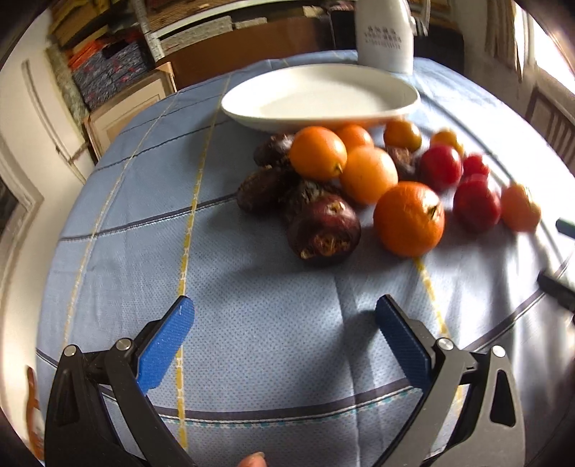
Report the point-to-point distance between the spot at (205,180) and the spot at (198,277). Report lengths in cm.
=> That's roughly 11 centimetres.
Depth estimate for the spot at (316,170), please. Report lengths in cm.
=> 13 centimetres from the camera.
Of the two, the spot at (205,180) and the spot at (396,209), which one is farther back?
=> The spot at (205,180) is further away.
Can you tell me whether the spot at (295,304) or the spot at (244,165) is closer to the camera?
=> Should be the spot at (295,304).
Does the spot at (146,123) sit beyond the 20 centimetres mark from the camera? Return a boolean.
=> true
